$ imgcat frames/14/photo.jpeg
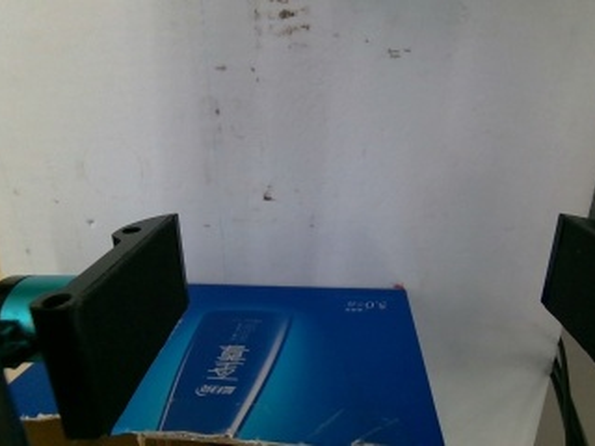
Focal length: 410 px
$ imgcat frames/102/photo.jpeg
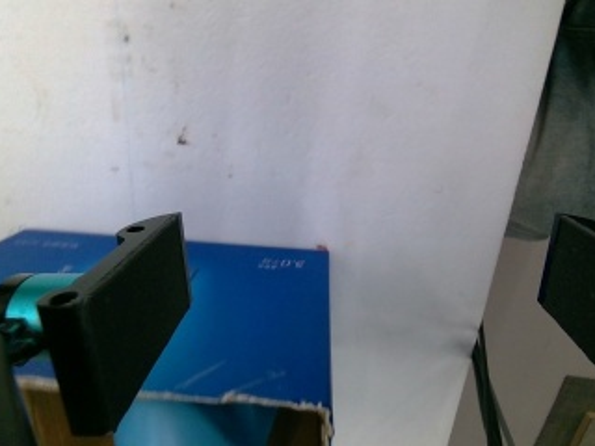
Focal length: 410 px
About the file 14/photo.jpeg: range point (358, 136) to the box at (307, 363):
0.169 m
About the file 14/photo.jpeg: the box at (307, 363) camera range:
0.260 m
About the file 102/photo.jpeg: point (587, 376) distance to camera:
1.158 m
